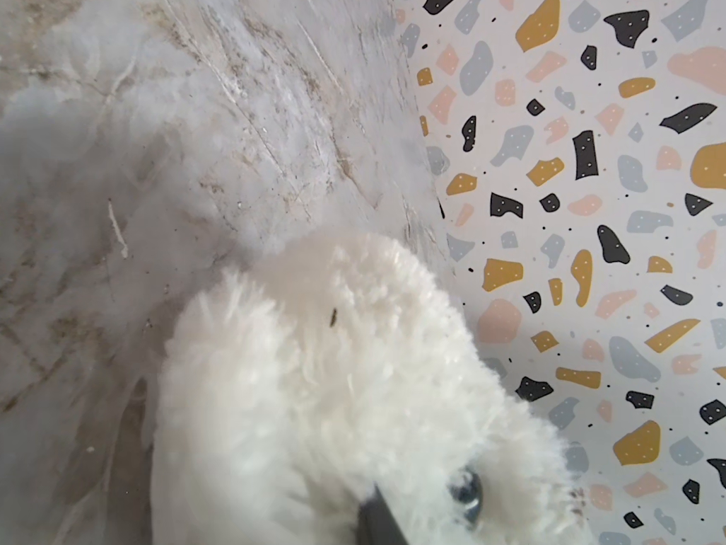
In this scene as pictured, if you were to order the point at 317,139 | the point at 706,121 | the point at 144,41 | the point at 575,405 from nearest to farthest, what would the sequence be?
the point at 144,41 → the point at 317,139 → the point at 706,121 → the point at 575,405

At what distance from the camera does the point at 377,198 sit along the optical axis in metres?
0.396

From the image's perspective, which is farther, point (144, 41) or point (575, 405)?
point (575, 405)

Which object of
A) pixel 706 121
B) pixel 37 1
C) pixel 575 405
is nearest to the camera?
pixel 37 1

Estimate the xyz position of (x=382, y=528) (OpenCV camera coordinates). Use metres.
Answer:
(0.002, 0.039, 0.082)

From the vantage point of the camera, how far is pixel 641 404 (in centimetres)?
66.4

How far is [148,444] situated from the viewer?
0.497 ft

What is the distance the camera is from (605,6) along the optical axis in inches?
23.17

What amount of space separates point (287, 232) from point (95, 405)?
139 millimetres

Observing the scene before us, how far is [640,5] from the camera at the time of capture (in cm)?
58.0

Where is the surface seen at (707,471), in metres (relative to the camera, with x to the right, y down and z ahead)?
(0.403, 0.218, 0.659)

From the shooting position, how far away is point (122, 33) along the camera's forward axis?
0.165m

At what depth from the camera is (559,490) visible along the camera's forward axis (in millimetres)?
124

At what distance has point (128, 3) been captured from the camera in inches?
6.70

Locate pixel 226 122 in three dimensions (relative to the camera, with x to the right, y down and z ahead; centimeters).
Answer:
(-6.7, -6.8, 21.9)

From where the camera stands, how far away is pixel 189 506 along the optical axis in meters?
0.072

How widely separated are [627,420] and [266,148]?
0.612 meters

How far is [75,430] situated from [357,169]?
0.913 ft

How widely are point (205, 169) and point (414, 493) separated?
0.153 m

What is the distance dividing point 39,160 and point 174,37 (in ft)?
0.305

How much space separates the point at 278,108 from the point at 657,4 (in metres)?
0.520

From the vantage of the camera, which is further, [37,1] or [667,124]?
[667,124]
